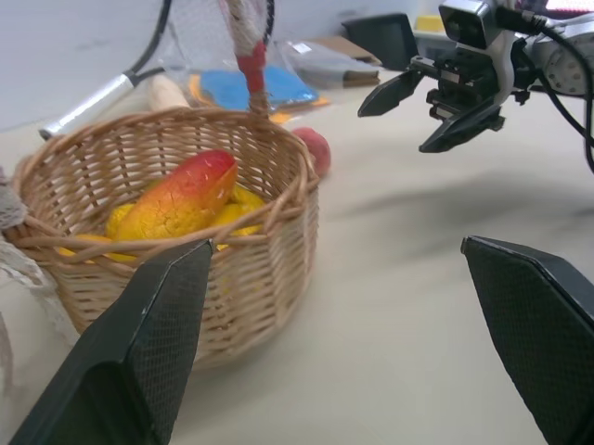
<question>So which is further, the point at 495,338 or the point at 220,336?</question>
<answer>point at 220,336</answer>
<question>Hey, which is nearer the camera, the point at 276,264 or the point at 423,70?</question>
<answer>point at 276,264</answer>
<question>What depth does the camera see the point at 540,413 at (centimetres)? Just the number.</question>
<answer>7.0</answer>
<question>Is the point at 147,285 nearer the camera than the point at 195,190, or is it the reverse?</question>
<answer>point at 147,285</answer>
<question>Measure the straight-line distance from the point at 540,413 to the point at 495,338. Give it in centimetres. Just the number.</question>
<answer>1.9</answer>
